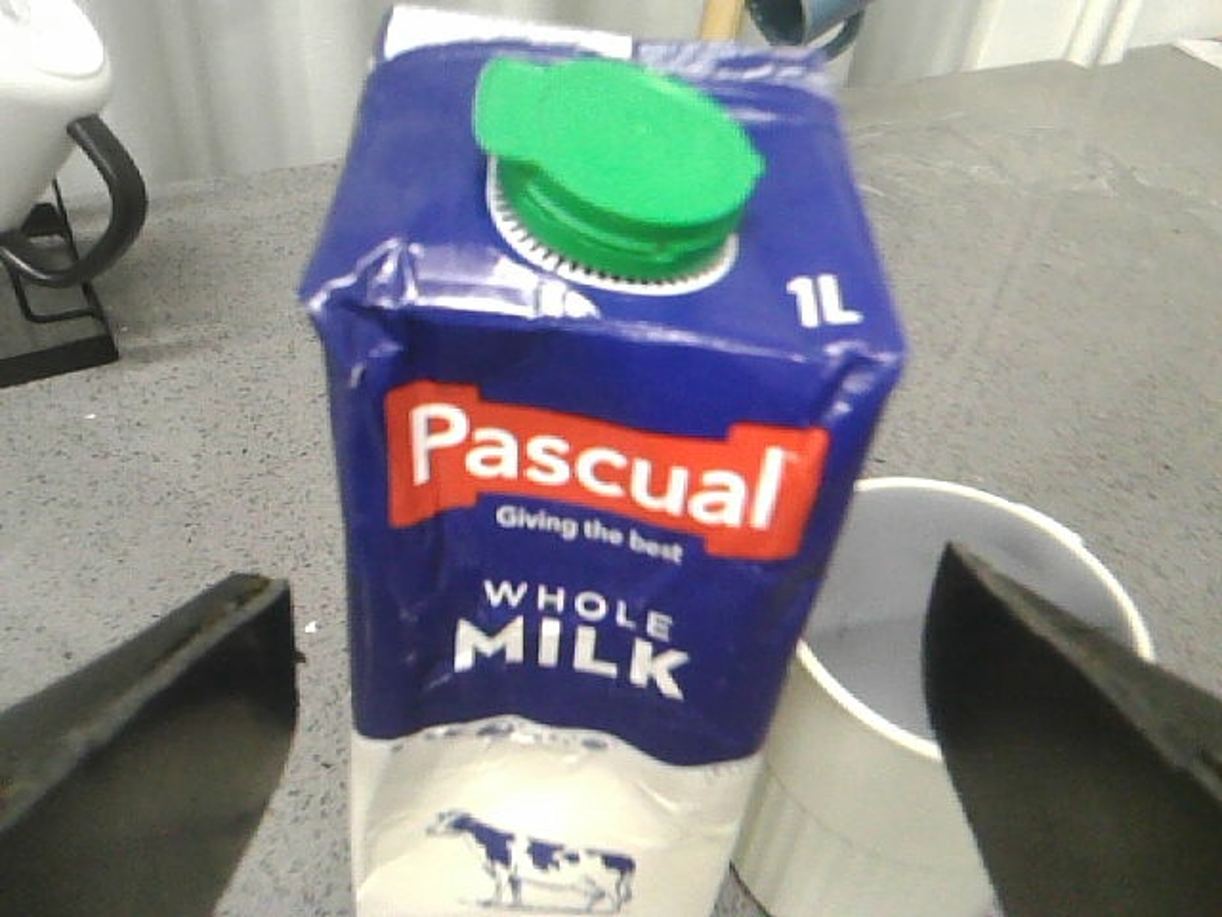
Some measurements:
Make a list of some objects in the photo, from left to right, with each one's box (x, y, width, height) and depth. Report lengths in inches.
white kettle: [0, 0, 147, 287]; 12.7 in
blue milk carton: [302, 8, 601, 909]; 4.2 in

